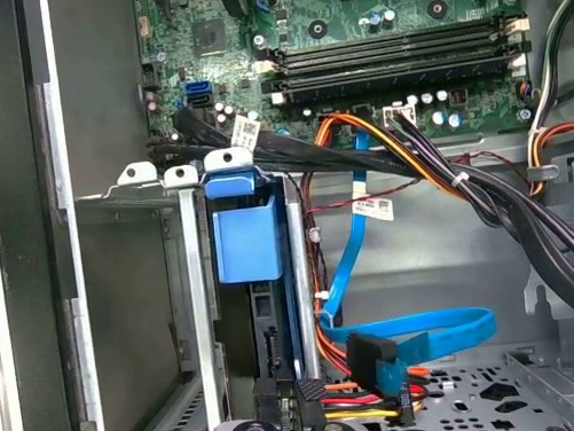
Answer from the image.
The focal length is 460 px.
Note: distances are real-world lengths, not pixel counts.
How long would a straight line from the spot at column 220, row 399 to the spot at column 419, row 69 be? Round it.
22 centimetres.

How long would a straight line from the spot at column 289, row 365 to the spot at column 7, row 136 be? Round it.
13 centimetres.

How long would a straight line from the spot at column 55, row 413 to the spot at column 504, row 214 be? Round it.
22 centimetres.

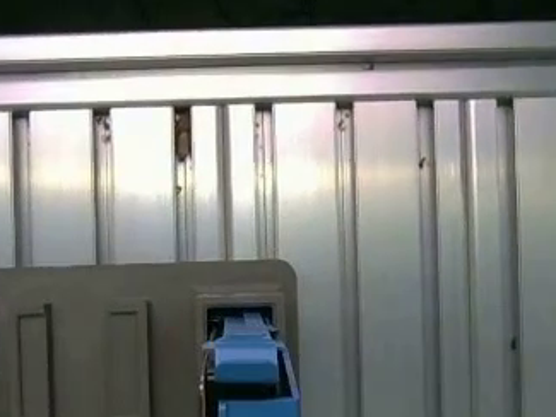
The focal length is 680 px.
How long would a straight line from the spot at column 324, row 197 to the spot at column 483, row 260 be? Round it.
9 centimetres.

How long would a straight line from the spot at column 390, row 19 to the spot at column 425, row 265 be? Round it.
93 centimetres.

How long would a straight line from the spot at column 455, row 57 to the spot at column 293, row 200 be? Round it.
11 centimetres.

